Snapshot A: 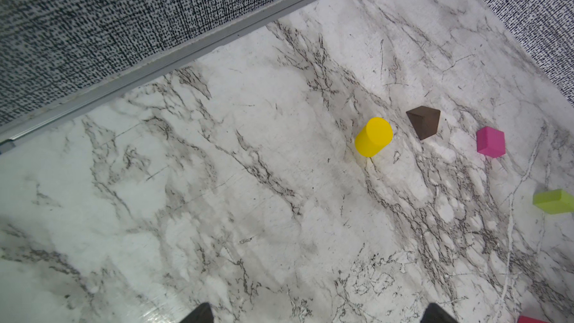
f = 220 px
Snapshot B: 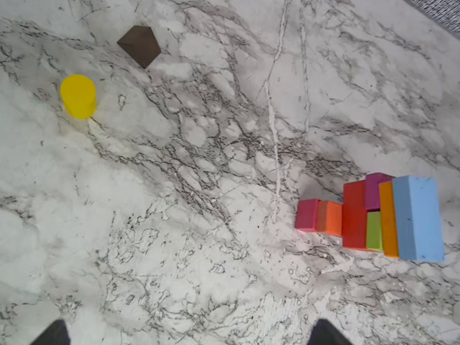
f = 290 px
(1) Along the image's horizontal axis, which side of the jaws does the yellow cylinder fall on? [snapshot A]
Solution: right
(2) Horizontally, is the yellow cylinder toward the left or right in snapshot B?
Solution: left
